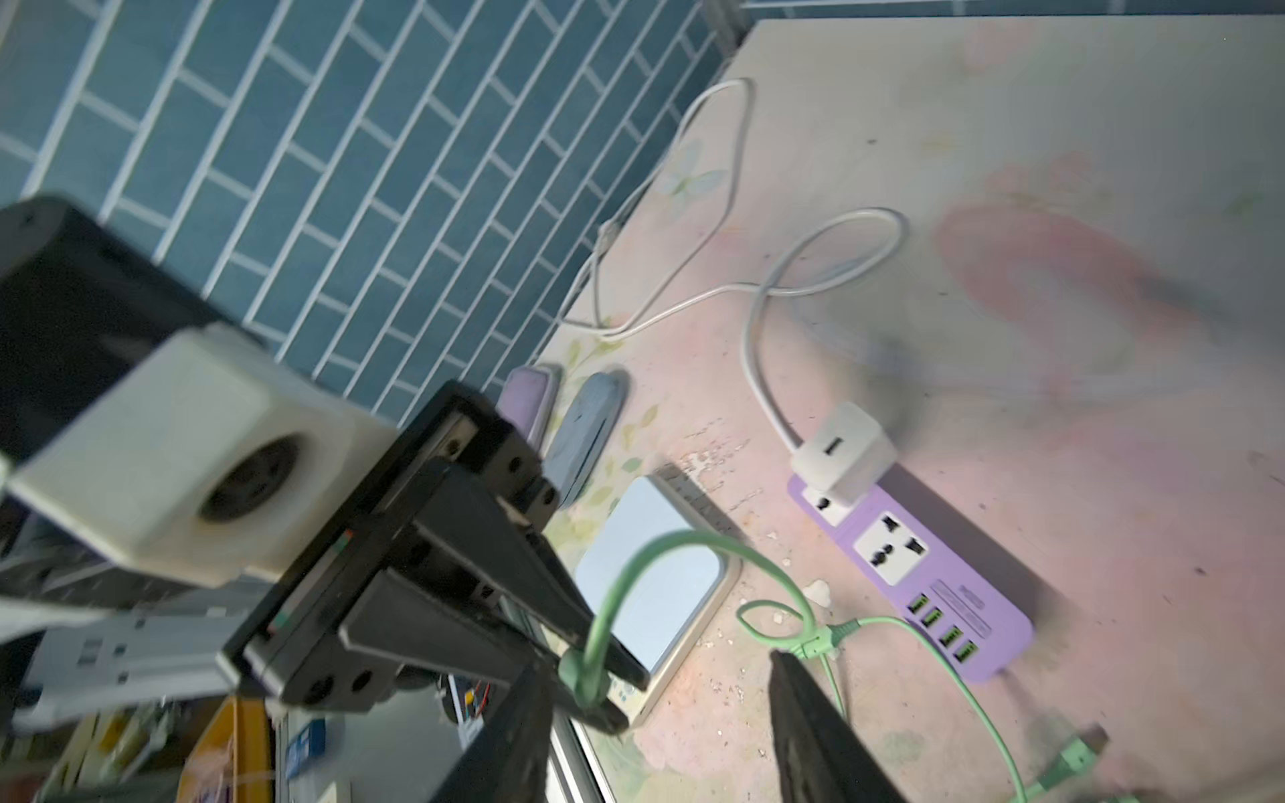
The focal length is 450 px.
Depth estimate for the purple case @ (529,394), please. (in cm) 60.5 centimeters
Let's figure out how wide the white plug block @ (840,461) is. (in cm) 5.4 centimeters
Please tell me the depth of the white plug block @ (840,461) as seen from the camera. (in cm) 28.0 centimeters
